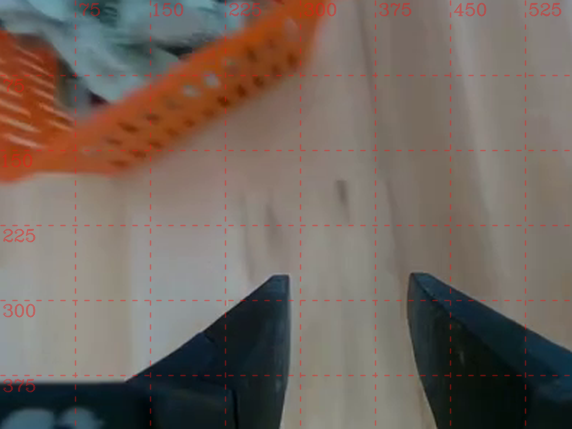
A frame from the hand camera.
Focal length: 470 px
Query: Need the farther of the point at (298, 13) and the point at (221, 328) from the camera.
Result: the point at (298, 13)
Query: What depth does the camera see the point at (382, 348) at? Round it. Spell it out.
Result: six inches
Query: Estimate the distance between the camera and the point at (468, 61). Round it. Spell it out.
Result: seven inches
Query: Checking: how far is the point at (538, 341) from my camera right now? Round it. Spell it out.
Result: three inches
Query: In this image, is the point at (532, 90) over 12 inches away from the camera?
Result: no
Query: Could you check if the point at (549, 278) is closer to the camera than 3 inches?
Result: no
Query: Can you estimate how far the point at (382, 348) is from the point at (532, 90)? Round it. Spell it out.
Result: four inches
